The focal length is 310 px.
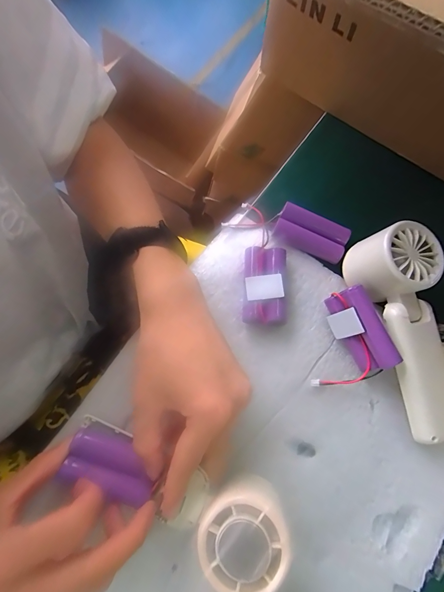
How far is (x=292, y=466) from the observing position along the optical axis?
24.7 centimetres

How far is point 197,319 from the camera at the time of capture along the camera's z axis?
219 mm

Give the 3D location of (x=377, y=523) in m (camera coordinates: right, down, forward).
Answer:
(0.117, 0.171, 0.237)

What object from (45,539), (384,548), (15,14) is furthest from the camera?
(384,548)

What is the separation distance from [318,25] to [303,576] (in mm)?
430

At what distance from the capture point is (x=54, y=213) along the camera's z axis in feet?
0.90

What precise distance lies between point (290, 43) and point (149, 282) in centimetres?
27.8

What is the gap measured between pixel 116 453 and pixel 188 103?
0.87 meters

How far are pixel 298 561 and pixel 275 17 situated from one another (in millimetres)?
459

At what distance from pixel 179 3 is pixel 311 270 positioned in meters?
1.78

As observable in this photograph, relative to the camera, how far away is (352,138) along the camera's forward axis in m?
0.34

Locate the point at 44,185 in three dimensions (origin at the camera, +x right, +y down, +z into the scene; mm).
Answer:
(-143, -89, 254)

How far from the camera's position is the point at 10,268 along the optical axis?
0.710 ft

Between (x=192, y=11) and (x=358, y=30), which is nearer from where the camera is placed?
(x=358, y=30)

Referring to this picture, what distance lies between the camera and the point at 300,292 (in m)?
0.28

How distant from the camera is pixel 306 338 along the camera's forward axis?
10.58 inches

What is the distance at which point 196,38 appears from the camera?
4.823 ft

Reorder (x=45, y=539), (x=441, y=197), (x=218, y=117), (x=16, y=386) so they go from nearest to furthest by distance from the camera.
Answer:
(x=45, y=539), (x=16, y=386), (x=441, y=197), (x=218, y=117)

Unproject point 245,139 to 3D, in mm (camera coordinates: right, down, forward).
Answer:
(42, -281, 563)

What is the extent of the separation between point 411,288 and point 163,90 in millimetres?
874

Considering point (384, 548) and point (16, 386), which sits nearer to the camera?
point (384, 548)

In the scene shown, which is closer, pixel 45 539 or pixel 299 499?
pixel 45 539

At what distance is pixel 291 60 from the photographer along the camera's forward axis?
325 mm
